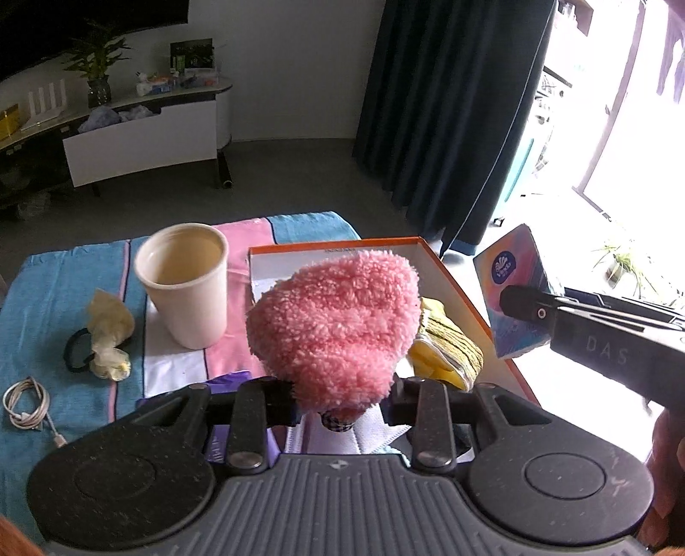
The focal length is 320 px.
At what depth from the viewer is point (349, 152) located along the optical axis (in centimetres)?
159.0

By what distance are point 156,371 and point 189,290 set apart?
0.323 ft

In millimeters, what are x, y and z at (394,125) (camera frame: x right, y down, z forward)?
(225, -722, 1237)

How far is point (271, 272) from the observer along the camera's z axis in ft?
1.160

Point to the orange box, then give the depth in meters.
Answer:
(449, 281), 0.383 meters

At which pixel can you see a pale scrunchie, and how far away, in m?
(107, 329), 0.242 m

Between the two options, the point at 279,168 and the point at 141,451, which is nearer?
the point at 141,451

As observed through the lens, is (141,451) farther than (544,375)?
No

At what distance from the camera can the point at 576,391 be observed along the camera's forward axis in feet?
2.816

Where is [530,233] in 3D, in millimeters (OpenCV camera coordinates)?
(131, -41, 192)

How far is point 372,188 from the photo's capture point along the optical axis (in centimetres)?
137.1

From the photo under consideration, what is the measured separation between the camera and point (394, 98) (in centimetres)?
115.3

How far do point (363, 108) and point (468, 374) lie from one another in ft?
4.779

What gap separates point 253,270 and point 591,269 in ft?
5.830

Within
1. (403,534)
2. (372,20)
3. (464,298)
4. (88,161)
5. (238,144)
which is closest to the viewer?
(403,534)

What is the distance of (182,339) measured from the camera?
27.3cm

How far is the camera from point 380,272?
0.122 meters

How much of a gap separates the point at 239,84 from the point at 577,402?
6.135 ft

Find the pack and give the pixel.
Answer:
[501,319]

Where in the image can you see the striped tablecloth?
[52,282]

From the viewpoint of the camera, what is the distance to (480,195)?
3.037ft

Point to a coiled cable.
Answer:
[27,404]
